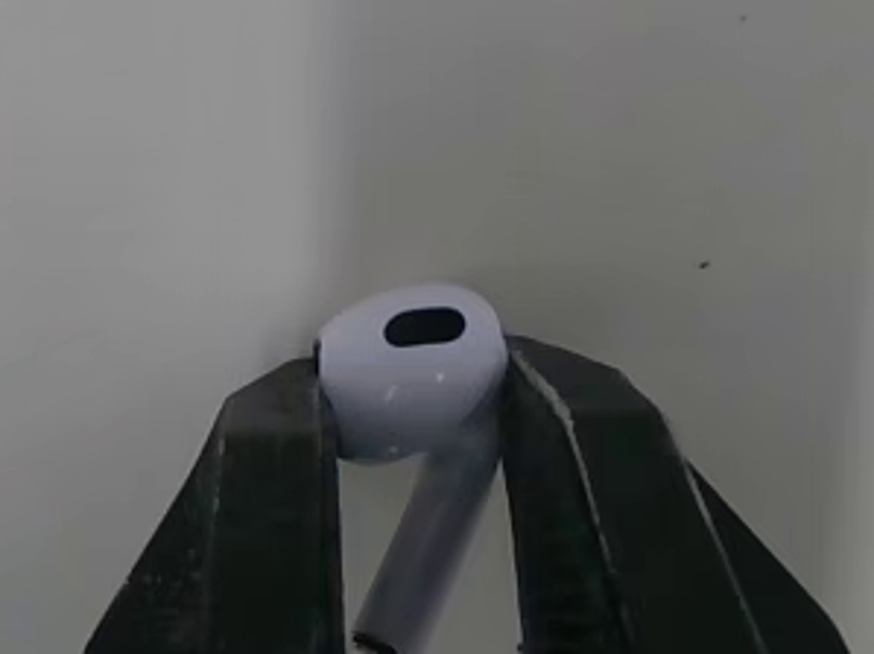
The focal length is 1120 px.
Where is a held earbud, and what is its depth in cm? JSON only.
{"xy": [410, 375], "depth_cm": 9.1}
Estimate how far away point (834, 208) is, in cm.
10.4
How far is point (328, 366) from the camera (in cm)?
9.1
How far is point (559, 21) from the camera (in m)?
0.098
